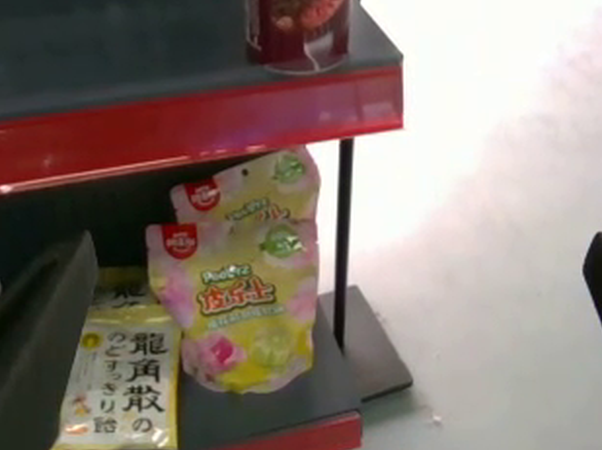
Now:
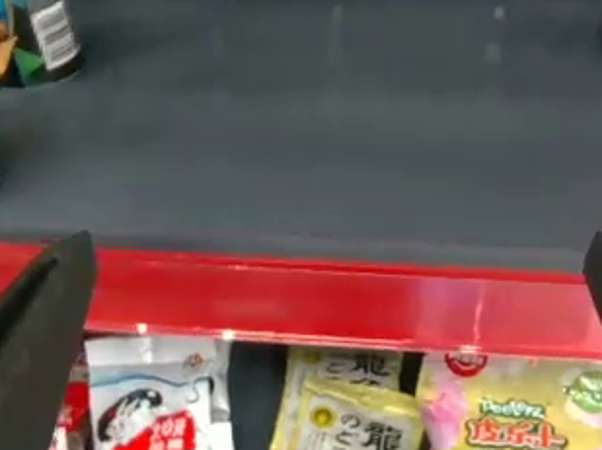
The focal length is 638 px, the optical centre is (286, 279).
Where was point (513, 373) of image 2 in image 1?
[219, 245]
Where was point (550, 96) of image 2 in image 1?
out of view
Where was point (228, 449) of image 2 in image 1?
hidden
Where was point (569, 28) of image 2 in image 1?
out of view
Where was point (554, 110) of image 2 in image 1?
[154, 7]
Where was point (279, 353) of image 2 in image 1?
hidden
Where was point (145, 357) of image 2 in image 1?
out of view
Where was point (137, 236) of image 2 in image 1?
out of view
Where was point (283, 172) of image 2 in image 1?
out of view
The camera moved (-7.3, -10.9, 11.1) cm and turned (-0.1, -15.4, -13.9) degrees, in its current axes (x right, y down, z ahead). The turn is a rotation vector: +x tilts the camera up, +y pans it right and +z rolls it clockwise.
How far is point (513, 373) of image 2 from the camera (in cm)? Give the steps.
Match in image 1: (219, 245)
Lens distortion: small
Corrected for the turn = (219, 245) rotated by (0.1, 15.4, 13.9) degrees = (400, 249)
Parallax in y = 249 - 373 = -124 px
Pixels from centre = 249 - 279 = -30 px
Depth = (focal length * move down - pixels from centre * move ahead) / parallax = (638 * (-10.9) - (-30) * 11.1) / (-124) = (-6954.2 - (-333)) / (-124) = -6621.2 / (-124) = 53.4 cm
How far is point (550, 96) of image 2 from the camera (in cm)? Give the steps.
Match in image 1: out of view, so can't triangulate
Depth: about 37.4 cm
